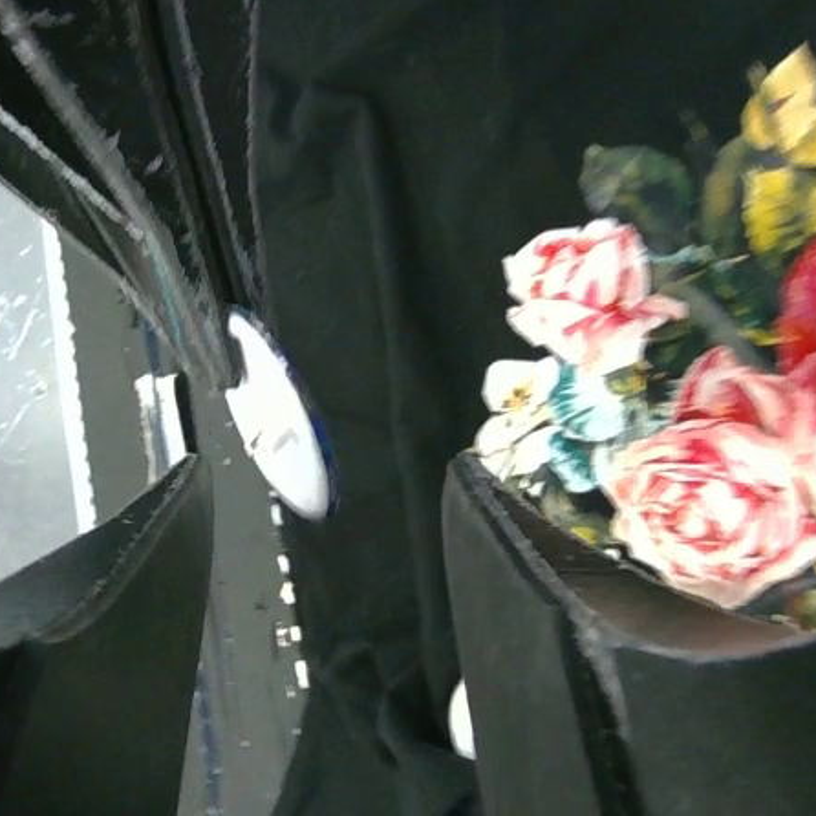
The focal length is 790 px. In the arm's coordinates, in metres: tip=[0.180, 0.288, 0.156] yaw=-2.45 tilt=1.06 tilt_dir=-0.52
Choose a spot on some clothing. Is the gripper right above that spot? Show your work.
Clothing: at (467, 55)
Spot straight below the gripper: (328, 468)
Offset right in the image ~ -0.027 m (measured parallel to the ground, though from here the point appears right of the landing spot)
Offset up in the image ~ 0.146 m
Image right, in the arm's axes = (cos(yaw), sin(yaw)) = (cos(-2.45), sin(-2.45)) = (-0.770, -0.638)
Image up, in the arm's axes = (-sin(yaw), cos(yaw)) = (0.638, -0.770)
Move = offset right * image right + offset up * image up = -0.027 * (-0.770, -0.638) + 0.146 * (0.638, -0.770) = (0.114, -0.095) m
Target = tip + move = (0.180, 0.288) + (0.114, -0.095) = (0.294, 0.193) m
Length of the move = sqrt(0.114**2 + (-0.095)**2) = 0.148 m
Lined up (within 0.02 m)? 0.148 >= 0.02, so no
